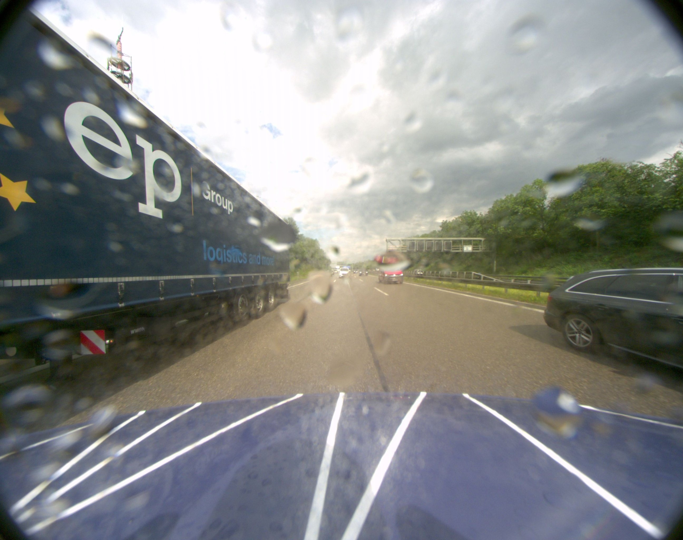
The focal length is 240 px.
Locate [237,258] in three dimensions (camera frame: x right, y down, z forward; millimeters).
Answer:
(-2768, -364, 6308)

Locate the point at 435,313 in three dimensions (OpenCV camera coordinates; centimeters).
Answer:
(342, 149, 886)

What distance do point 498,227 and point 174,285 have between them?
5758cm

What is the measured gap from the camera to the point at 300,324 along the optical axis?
747 cm

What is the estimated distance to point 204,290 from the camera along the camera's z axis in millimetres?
4730

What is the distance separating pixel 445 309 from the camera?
9.24 meters

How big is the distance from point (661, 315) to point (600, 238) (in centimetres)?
5147

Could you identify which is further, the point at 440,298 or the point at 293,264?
the point at 293,264

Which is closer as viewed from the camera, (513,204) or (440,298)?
(440,298)

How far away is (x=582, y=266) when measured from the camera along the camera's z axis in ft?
113

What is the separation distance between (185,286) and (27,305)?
213 cm

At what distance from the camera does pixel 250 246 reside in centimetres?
731

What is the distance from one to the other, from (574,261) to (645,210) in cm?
956

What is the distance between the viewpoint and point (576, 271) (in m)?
33.7

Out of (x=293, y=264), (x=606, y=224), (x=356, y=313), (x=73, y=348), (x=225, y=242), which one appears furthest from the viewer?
(x=293, y=264)

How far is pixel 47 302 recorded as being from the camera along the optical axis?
2.24 meters

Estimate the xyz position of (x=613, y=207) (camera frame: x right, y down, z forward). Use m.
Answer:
(40.85, -9.84, 36.19)

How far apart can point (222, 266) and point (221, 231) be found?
2.68ft

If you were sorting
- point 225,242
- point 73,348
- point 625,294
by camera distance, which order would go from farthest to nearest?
1. point 225,242
2. point 625,294
3. point 73,348

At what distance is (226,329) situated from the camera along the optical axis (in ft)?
23.3

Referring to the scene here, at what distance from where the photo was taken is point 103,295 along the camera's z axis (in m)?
2.79

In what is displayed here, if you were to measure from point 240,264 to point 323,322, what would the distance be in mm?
3019
